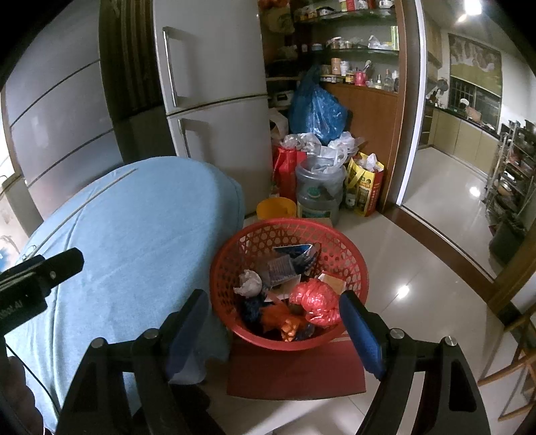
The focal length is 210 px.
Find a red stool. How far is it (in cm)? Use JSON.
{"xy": [295, 371], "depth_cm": 31.2}
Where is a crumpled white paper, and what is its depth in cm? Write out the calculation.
Location: (250, 283)
Edge pixels: (244, 296), (255, 272)
Span in the image = √((255 − 244)² + (296 − 272)²) = 26 px
Real span ≈ 4.9 cm
Depth = focal length × real span ÷ span in the image = 210 × 4.9 ÷ 26 = 39.6 cm
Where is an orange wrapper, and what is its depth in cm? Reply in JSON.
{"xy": [285, 321], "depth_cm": 29.6}
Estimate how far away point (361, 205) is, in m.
1.253
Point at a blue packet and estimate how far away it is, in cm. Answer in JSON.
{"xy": [298, 254], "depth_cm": 41.2}
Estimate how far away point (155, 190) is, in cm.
45.0
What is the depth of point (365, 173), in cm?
109.4
